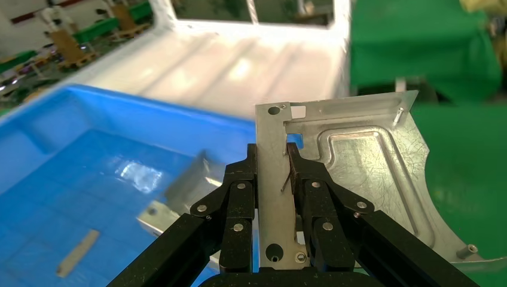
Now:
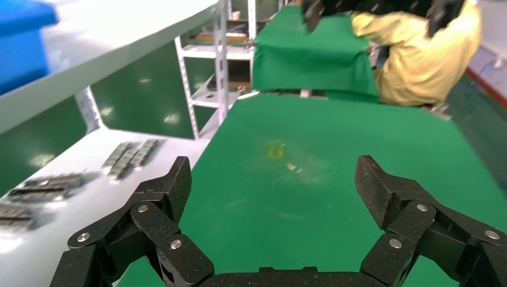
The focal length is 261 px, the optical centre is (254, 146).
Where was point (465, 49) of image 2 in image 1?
out of view
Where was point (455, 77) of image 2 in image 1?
out of view
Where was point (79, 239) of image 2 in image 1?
on the gripper
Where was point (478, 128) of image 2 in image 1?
out of view
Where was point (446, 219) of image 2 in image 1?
on the gripper
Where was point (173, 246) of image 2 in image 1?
on the gripper
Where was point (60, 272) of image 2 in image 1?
on the gripper
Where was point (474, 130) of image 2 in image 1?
out of view
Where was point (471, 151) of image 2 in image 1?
out of view
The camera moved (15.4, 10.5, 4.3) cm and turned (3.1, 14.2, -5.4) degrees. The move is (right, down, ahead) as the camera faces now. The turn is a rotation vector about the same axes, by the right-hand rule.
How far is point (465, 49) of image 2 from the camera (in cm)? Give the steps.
Same point in image 1: out of view, so can't triangulate
Depth ≈ 113.1 cm
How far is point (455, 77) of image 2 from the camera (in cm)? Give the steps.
Same point in image 1: out of view, so can't triangulate
Depth ≈ 121.2 cm
